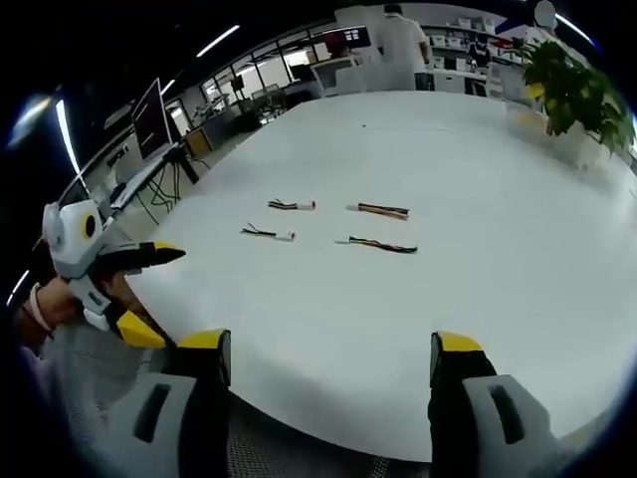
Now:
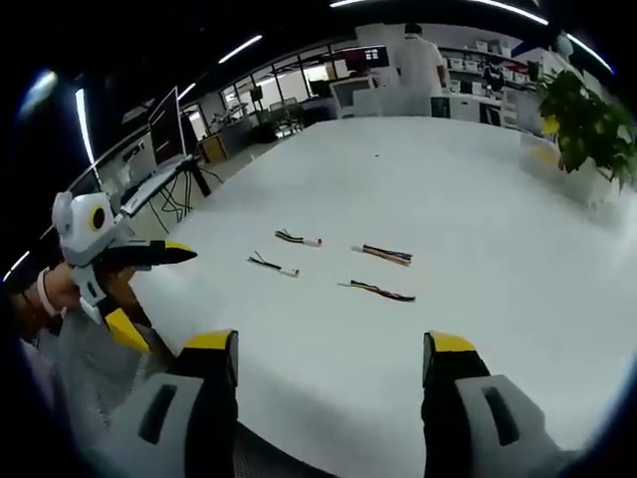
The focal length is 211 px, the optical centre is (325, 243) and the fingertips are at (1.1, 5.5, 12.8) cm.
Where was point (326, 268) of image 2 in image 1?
[323, 228]
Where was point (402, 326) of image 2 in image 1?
[406, 278]
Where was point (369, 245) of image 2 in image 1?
[365, 203]
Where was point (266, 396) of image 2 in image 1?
[262, 379]
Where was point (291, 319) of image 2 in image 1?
[289, 282]
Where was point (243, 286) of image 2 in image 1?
[238, 258]
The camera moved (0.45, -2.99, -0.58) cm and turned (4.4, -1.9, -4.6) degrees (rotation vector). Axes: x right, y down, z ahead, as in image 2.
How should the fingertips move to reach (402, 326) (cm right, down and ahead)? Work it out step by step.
Same point in image 1: (406, 278)
Lens distortion: too large to triangulate
Depth by eye: about 19.3 cm
Right of the camera: about 7.8 cm
Down from the camera: about 8.4 cm
From the fingertips = (right, down, depth) - fingertips = (7.8, 8.4, 19.3) - (1.1, 5.5, 12.8) = (6.7, 2.9, 6.5) cm
Between the fingers? no
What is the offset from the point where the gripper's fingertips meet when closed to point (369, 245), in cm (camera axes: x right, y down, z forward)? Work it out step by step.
Same point in image 1: (365, 203)
Lens distortion: small
Without the rotation = (365, 203) rotated by (-4.4, 1.9, 4.6) degrees = (374, 223)
Parallax in y = 223 - 245 = -22 px
Pixels from centre = 223 - 243 = -20 px
Depth = (focal length * move down - pixels from centre * move ahead) / parallax = (211 * (-2.99) - (-20) * (-0.58)) / (-22) = (-630.89 - 11.6) / (-22) = -642.49 / (-22) = 29.2 cm
Right of the camera = (x - centre x) * depth / focal length = (369 - 325) * 29.2 / 211 = 6.1 cm
Down from the camera = (y - centre y) * depth / focal length = (245 - 243) * 29.2 / 211 = 0.3 cm
From the fingertips = (right, down, depth) - fingertips = (6.1, 0.3, 29.2) - (1.1, 5.5, 12.8) = (5.0, -5.2, 16.4) cm
Between the fingers? no
